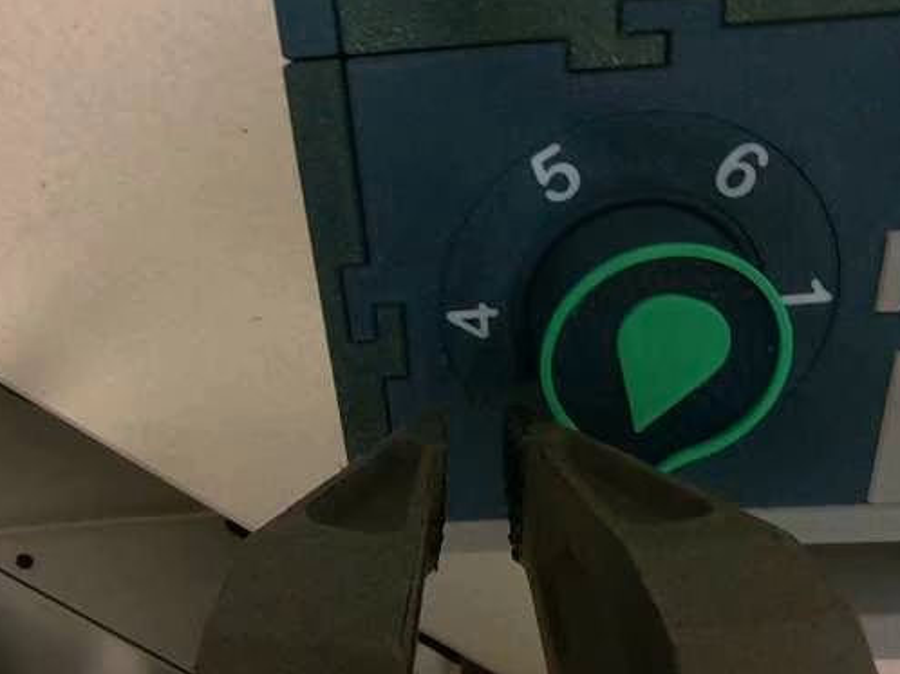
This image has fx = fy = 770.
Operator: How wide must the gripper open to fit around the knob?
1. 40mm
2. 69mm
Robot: 1
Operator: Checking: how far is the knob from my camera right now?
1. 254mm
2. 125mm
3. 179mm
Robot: 2
